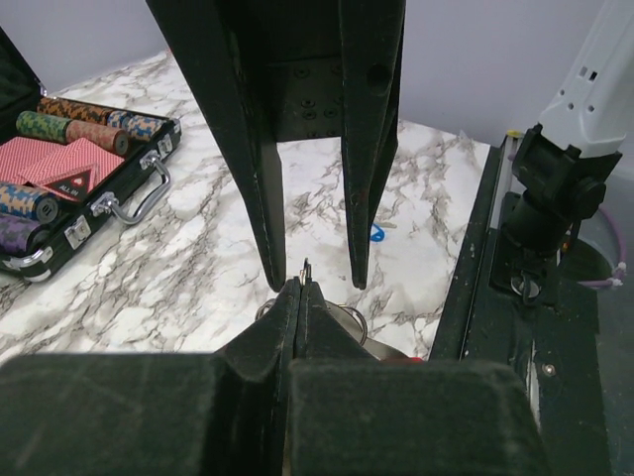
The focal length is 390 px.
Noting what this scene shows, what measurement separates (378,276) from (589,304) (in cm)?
23.3

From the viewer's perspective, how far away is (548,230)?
0.438m

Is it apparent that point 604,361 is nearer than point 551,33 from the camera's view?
Yes

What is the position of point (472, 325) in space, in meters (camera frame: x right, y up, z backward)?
(0.154, -0.084, -0.391)

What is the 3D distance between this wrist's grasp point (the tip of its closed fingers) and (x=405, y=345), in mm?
245

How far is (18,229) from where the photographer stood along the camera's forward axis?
0.358 m

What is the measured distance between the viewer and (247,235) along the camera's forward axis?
0.452 m

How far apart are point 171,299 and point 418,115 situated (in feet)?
1.939

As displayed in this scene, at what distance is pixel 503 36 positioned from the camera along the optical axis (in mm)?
618

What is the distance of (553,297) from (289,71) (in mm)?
396

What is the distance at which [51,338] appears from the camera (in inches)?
13.17

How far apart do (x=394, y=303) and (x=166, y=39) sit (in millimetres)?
332

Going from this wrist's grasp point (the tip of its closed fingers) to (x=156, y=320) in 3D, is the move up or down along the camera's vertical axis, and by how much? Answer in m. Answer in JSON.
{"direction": "down", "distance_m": 0.054}

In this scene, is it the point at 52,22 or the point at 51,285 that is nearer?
the point at 51,285

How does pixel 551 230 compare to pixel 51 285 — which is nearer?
pixel 51 285

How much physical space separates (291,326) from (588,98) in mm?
375

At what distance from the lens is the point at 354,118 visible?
5.22 inches

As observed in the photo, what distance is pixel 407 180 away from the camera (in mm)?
567

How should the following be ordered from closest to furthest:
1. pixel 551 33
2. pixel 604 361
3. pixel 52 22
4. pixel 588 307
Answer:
1. pixel 604 361
2. pixel 588 307
3. pixel 551 33
4. pixel 52 22

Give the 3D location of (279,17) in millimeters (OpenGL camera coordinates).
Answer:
(-14, 78, -133)

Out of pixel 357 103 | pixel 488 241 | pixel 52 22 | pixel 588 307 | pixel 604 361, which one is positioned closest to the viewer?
pixel 357 103

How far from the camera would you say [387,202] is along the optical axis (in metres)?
0.524

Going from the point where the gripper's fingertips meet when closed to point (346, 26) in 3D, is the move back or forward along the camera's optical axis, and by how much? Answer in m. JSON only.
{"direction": "back", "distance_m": 0.033}

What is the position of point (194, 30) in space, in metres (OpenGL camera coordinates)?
(-0.038, 0.065, -0.118)

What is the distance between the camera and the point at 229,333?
35.6 centimetres

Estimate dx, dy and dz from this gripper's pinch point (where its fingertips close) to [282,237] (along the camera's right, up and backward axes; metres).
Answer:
(-0.010, 0.021, -0.026)

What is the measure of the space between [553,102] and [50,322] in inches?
20.34
